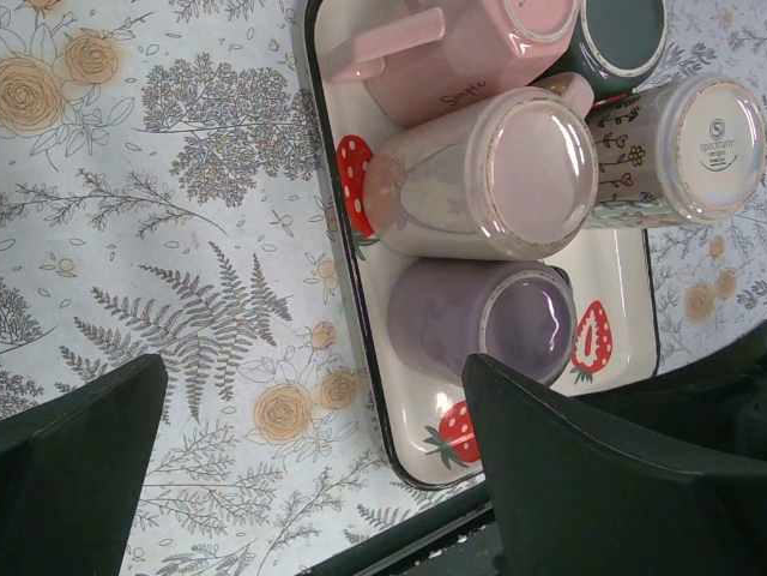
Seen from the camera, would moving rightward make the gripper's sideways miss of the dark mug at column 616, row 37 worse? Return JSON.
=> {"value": "no"}
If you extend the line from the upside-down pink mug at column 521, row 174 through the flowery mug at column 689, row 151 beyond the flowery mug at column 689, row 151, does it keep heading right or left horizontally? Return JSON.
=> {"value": "right"}
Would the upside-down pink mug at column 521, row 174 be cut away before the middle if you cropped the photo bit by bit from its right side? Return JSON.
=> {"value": "yes"}
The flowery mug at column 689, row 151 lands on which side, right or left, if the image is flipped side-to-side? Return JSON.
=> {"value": "left"}
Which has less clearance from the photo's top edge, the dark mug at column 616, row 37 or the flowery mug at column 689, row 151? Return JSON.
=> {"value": "the dark mug"}
